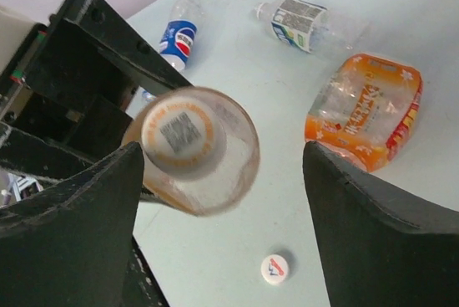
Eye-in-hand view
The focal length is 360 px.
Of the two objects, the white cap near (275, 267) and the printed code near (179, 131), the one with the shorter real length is the printed code.
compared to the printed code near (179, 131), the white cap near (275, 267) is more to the right in this shot.
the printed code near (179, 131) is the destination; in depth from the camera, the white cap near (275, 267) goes closer
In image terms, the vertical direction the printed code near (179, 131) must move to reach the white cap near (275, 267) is down.
